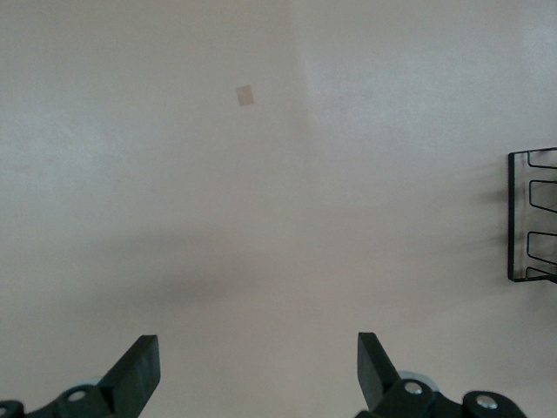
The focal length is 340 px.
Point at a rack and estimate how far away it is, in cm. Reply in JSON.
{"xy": [533, 167], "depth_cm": 56.3}
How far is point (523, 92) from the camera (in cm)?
54.6
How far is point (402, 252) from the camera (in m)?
0.584
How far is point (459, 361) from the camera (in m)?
0.616
